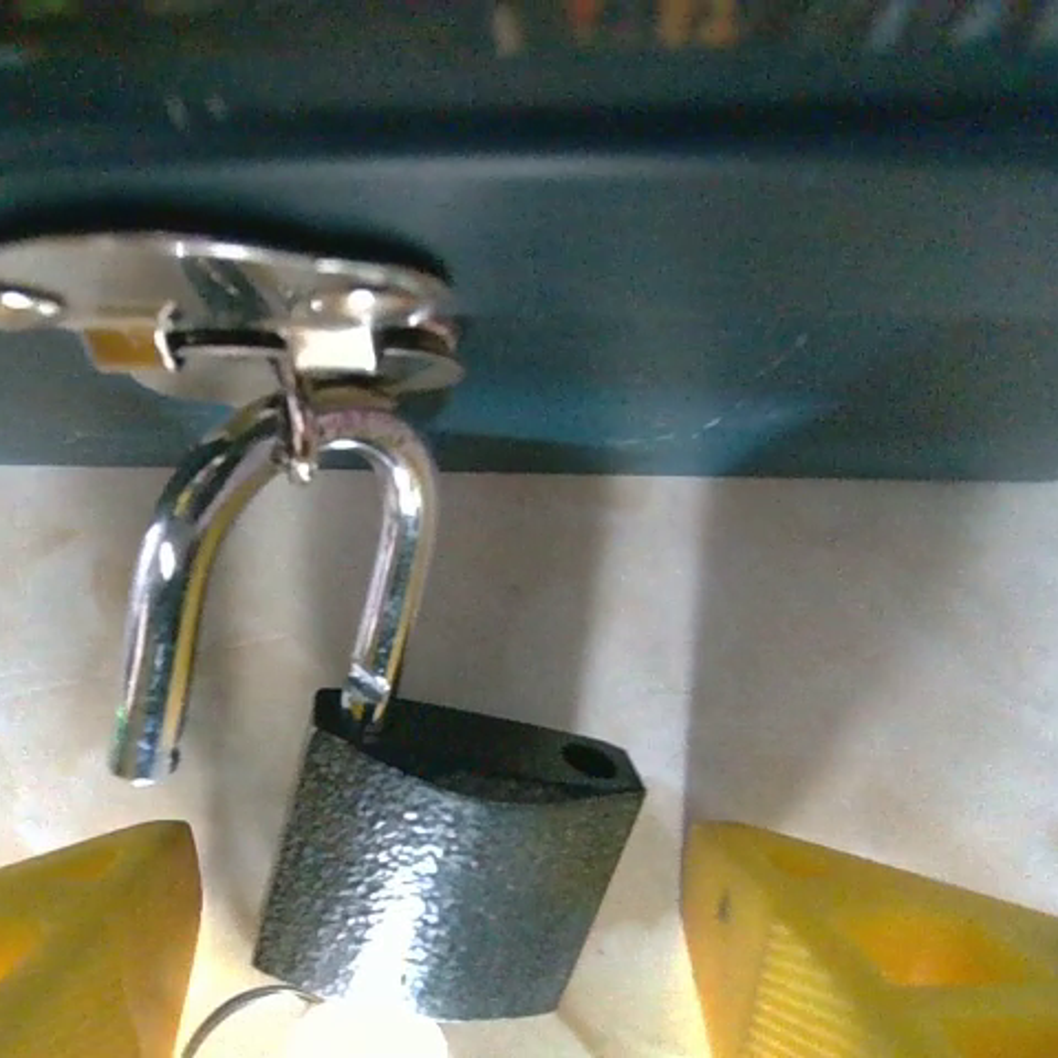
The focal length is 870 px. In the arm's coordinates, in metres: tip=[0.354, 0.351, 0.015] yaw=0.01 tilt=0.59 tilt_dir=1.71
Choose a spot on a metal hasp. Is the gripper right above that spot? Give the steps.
Metal hasp: at (195, 298)
Spot straight below the gripper: (442, 865)
Gap right in the picture ≈ -0.010 m
Gap up in the picture ≈ 0.043 m
Picture right, in the arm's axes = (cos(yaw), sin(yaw)) = (cos(0.01), sin(0.01)) = (1.000, 0.010)
Picture up, in the arm's axes = (-sin(yaw), cos(yaw)) = (-0.010, 1.000)
Move = gap right × picture right + gap up × picture up = -0.010 × (1.000, 0.010) + 0.043 × (-0.010, 1.000) = (-0.010, 0.043) m
New position = tip + move = (0.354, 0.351) + (-0.010, 0.043) = (0.344, 0.394) m
Length of the move = √((-0.010)² + 0.043²) = 0.044 m
Lined up (within 0.02 m)? 0.044 ≥ 0.02, so no
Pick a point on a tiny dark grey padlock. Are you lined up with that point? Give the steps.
Tiny dark grey padlock: at (448, 860)
Spot straight below the gripper: (442, 865)
Gap right in the picture ≈ 0.002 m
Gap up in the picture ≈ 0.005 m
Picture right, in the arm's axes = (cos(yaw), sin(yaw)) = (cos(0.01), sin(0.01)) = (1.000, 0.010)
Picture up, in the arm's axes = (-sin(yaw), cos(yaw)) = (-0.010, 1.000)
Move = gap right × picture right + gap up × picture up = 0.002 × (1.000, 0.010) + 0.005 × (-0.010, 1.000) = (0.002, 0.005) m
New position = tip + move = (0.354, 0.351) + (0.002, 0.005) = (0.356, 0.356) m
Length of the move = √(0.002² + 0.005²) = 0.005 m
Lined up (within 0.02 m)? 0.005 < 0.02, so yes
